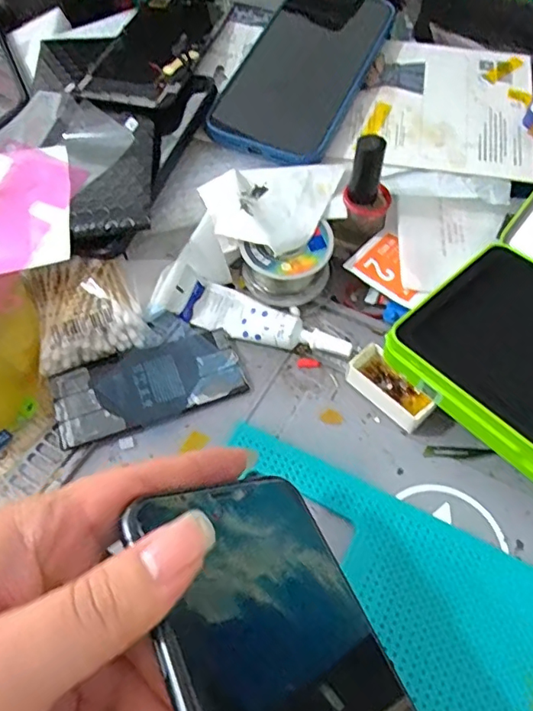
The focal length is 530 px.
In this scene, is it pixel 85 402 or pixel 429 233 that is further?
pixel 429 233

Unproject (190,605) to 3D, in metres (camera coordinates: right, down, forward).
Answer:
(-0.083, 0.272, 0.577)

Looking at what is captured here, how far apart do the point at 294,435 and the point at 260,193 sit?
0.485 feet

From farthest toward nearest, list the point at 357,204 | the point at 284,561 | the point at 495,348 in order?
1. the point at 284,561
2. the point at 357,204
3. the point at 495,348

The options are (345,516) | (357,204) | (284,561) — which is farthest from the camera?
(284,561)

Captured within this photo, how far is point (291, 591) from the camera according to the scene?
1.945 ft

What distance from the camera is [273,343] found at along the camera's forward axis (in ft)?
1.00

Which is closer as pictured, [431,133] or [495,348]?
[495,348]

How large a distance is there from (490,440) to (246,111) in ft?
0.91

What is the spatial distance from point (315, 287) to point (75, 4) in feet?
1.04

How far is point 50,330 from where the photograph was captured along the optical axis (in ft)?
0.94

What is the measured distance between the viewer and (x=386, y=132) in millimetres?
350

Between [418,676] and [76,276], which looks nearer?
[418,676]

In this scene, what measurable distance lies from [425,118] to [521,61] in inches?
3.60

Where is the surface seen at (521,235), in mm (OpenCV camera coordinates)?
(150, -70, 312)

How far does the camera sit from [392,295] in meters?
0.31

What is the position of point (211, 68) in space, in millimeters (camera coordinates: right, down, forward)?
(-38, -201, 371)

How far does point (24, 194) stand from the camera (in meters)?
0.30

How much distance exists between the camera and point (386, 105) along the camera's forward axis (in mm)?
360

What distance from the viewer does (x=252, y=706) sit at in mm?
586

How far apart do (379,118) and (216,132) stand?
0.11 m

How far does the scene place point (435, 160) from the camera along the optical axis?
0.34 meters

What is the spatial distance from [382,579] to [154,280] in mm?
207
